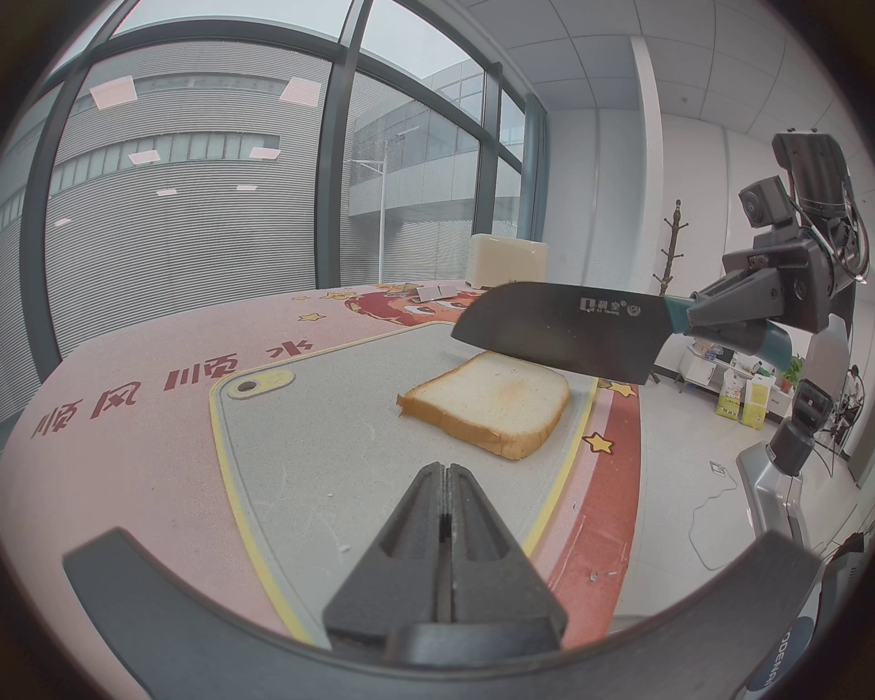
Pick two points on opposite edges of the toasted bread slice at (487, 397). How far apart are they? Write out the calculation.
Real size ≈ 7.4 cm
Endpoints: (436, 377), (556, 425)
Size in pixels = √((556 - 436)² + (425 - 377)²) = 129 px
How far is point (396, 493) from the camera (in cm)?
8.3
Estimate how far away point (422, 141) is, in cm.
129.6
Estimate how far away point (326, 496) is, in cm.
7.7
